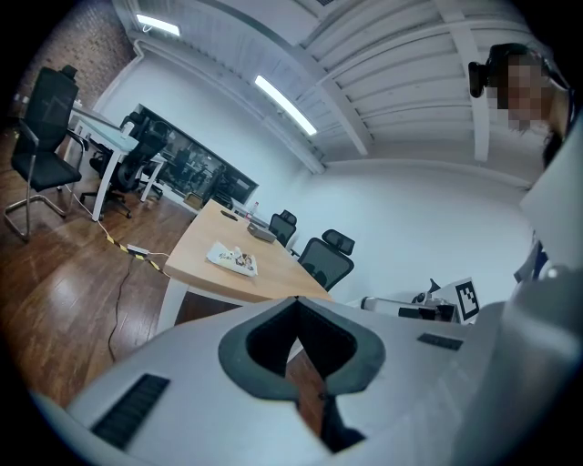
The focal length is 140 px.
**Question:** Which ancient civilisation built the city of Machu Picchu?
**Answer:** The Inca civilisation

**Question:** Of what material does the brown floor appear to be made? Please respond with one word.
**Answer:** Wood

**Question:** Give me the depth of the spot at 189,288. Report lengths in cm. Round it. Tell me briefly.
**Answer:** Its depth is about 29 cm.

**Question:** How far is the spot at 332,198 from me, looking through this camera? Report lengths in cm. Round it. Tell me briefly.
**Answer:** About 237 cm from the camera.

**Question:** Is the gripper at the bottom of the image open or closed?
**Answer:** The gripper appears to be open, with a gap between its dark jaws.

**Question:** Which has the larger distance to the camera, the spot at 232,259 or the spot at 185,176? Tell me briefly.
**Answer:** That's the spot at 185,176.

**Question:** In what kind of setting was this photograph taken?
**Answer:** The photograph was taken indoors, in a room resembling an office or workshop with desks and chairs.

